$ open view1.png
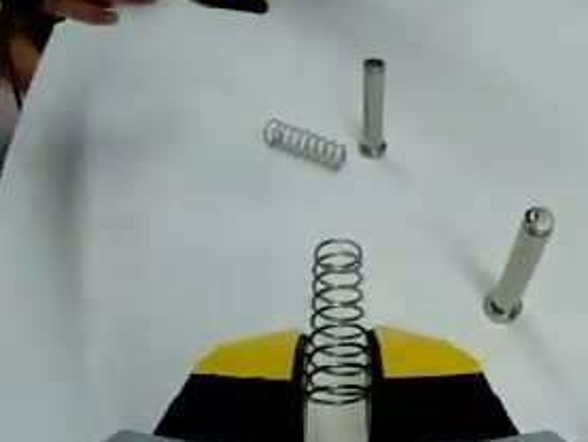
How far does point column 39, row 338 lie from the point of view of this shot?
18.7 cm.
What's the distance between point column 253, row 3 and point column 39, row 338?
About 19.8 cm.
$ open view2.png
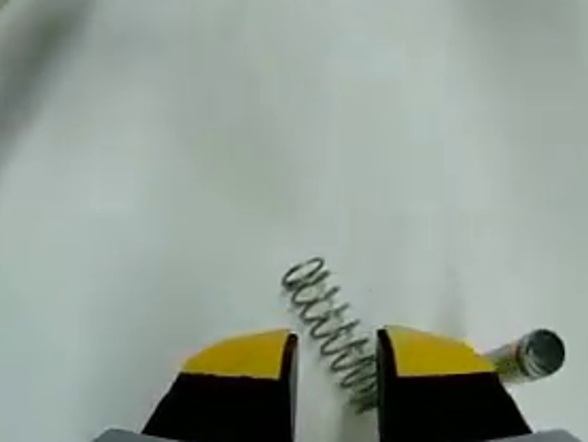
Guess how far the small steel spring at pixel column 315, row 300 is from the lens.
The camera is 14.6 cm from the small steel spring at pixel column 315, row 300.
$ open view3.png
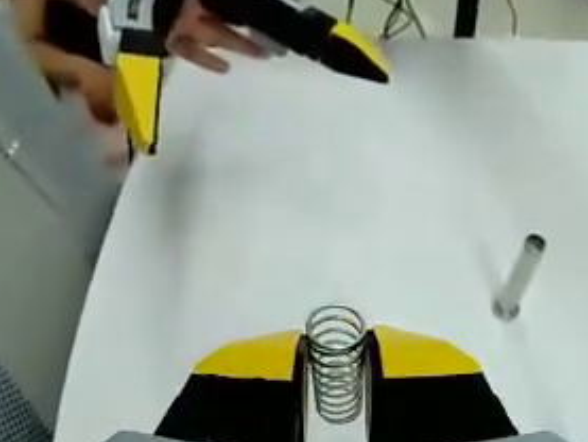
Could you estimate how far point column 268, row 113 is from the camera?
About 41.6 cm from the camera.
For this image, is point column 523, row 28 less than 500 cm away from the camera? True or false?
true
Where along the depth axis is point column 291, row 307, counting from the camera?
About 25.6 cm.
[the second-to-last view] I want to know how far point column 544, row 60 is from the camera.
Depth: 22.0 cm.
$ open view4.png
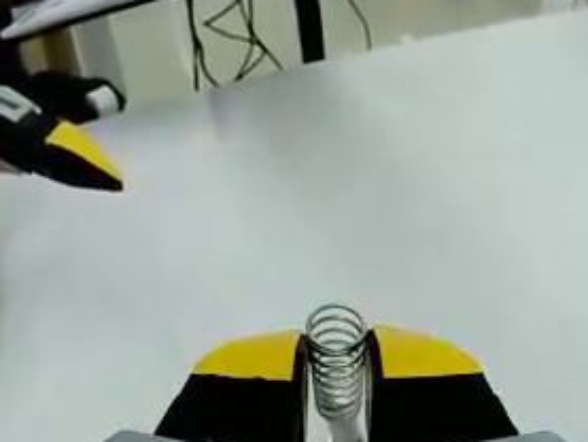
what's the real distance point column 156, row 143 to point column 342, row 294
It comes to 25.8 cm.
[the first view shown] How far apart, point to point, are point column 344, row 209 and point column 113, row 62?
I'd say 29.1 cm.
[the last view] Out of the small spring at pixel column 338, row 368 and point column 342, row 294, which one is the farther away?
point column 342, row 294
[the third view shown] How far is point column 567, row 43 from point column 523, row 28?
~275.5 cm
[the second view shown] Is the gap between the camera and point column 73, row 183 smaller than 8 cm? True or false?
false
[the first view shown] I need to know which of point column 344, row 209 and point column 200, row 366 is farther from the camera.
I'd go with point column 344, row 209.
